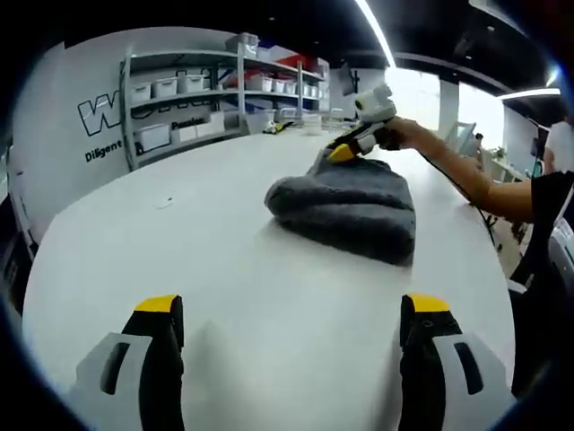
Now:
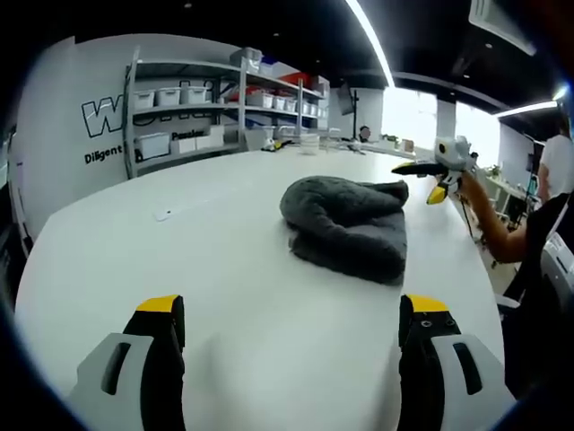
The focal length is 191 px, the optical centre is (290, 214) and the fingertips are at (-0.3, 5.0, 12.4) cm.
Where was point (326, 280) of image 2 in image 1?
[330, 263]
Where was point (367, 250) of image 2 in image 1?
[373, 231]
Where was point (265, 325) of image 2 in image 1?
[265, 312]
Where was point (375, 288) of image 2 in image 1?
[382, 270]
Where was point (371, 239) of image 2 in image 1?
[377, 219]
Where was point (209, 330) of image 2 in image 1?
[207, 319]
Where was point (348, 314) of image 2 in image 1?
[353, 299]
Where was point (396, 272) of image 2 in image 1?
[406, 252]
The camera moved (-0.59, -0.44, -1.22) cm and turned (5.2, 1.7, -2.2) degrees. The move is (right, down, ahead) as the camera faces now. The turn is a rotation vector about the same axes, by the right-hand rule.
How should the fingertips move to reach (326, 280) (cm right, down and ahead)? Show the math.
In image 1: (330, 263)
Lens distortion: small
With the camera's turn undone = (330, 263) rotated by (-5.2, -1.7, 2.2) degrees = (323, 283)
Disparity in x = 323 - 326 = -3 px, too small to triangulate
Depth ≈ 20.0 cm
Right of the camera ≈ 3.9 cm
Down from the camera ≈ 7.3 cm
From the fingertips = (right, down, depth) - fingertips = (3.9, 7.3, 20.0) - (-0.3, 5.0, 12.4) = (4.2, 2.3, 7.6) cm
Between the fingers? no
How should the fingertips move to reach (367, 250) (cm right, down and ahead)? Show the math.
In image 1: (373, 231)
Lens distortion: small
With the camera's turn undone = (373, 231) rotated by (-5.2, -1.7, 2.2) degrees = (366, 251)
Disparity in x = 366 - 367 = -1 px, too small to triangulate
Depth ≈ 19.6 cm
Right of the camera ≈ 8.5 cm
Down from the camera ≈ 4.0 cm
From the fingertips = (right, down, depth) - fingertips = (8.5, 4.0, 19.6) - (-0.3, 5.0, 12.4) = (8.8, -1.0, 7.2) cm
Between the fingers? no
